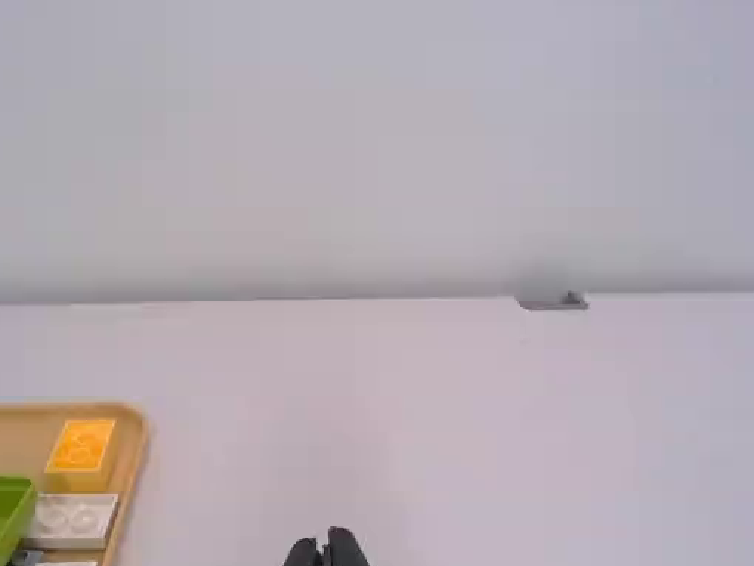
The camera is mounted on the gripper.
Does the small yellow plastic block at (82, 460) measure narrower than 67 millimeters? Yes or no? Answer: yes
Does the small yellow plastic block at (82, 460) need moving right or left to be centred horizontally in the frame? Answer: right
